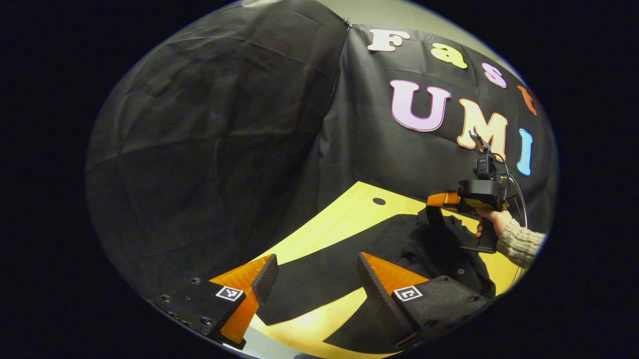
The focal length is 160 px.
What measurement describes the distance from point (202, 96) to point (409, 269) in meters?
0.66

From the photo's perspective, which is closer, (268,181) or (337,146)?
(268,181)

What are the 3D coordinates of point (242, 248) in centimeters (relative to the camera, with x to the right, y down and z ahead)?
(-31.5, 31.4, 54.0)

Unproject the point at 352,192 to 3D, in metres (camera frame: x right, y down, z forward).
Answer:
(0.120, 0.046, 0.574)

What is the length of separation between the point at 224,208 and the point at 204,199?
8.3 centimetres

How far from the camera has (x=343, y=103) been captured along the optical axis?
0.80 meters

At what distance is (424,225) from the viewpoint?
35.1cm

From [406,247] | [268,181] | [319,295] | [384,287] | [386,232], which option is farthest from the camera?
[268,181]

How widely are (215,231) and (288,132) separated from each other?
1.649 ft

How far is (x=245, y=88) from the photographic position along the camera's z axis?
36.5 cm

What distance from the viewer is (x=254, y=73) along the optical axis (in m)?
0.36

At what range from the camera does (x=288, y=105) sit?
1.790 feet

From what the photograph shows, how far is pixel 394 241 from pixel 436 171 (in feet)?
1.70

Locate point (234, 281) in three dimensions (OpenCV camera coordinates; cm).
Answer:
(-5.7, 7.7, 7.4)

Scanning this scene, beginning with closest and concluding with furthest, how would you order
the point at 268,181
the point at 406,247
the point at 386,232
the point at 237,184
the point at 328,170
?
1. the point at 406,247
2. the point at 386,232
3. the point at 237,184
4. the point at 268,181
5. the point at 328,170

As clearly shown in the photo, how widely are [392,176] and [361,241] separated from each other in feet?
1.74

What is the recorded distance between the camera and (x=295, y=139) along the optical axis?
65.4 cm

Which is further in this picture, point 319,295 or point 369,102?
point 369,102

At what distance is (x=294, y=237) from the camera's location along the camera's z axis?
1.073 feet

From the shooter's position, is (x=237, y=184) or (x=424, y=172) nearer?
(x=237, y=184)

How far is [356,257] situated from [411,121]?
0.71 metres

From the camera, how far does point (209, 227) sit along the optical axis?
1.301 feet

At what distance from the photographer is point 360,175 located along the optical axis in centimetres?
85.7
